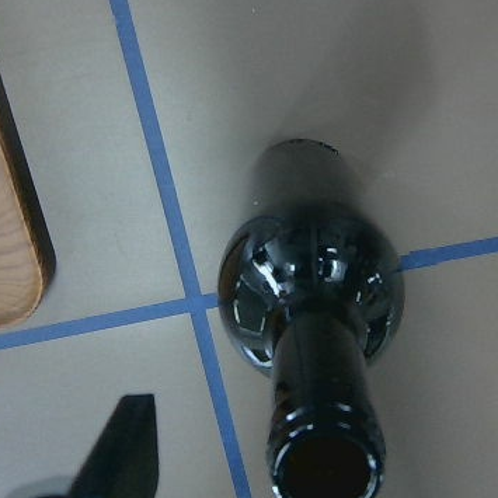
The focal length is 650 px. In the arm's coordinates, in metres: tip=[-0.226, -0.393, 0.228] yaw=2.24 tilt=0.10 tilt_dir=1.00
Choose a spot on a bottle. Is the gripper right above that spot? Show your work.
Bottle: at (310, 281)
Going straight down, the gripper lands at: (347, 394)
Gap right in the image ≈ -0.007 m
Gap up in the image ≈ 0.008 m
Image right, in the arm's axes = (cos(yaw), sin(yaw)) = (cos(2.24), sin(2.24)) = (-0.620, 0.784)
Image up, in the arm's axes = (-sin(yaw), cos(yaw)) = (-0.784, -0.620)
Move = gap right × image right + gap up × image up = -0.007 × (-0.620, 0.784) + 0.008 × (-0.784, -0.620) = (-0.002, -0.010) m
Target = tip + move = (-0.226, -0.393) + (-0.002, -0.010) = (-0.228, -0.403) m
Length of the move = √((-0.002)² + (-0.010)²) = 0.010 m
Lined up (within 0.02 m)? 0.010 < 0.02, so yes
